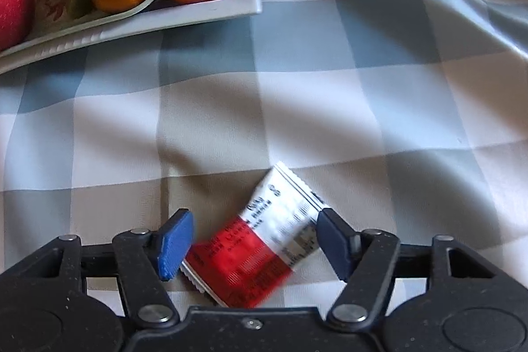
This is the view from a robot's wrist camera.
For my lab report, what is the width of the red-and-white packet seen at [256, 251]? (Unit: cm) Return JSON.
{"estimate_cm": 3.8}
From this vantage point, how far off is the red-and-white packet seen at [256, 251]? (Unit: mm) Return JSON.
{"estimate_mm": 149}
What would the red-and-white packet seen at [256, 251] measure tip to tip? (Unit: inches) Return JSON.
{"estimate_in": 2.9}
